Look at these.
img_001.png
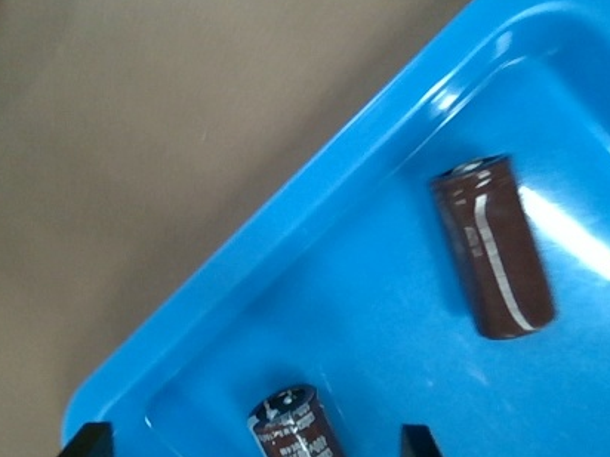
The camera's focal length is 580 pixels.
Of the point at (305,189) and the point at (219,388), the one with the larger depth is the point at (219,388).
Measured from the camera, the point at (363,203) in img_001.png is 223 mm away.
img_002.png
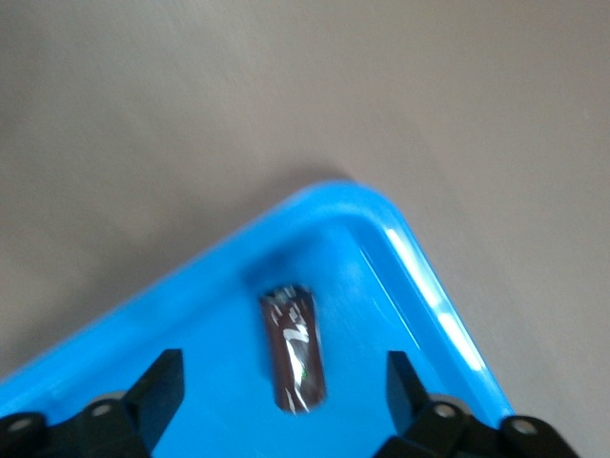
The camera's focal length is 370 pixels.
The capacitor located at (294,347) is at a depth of 188 mm.
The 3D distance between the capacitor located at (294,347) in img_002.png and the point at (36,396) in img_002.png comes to 126 mm.
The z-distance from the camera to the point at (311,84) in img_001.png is 219 mm.
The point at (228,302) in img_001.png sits 208 mm from the camera.
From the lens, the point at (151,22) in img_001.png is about 219 mm away.
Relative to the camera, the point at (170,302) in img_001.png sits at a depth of 203 mm.
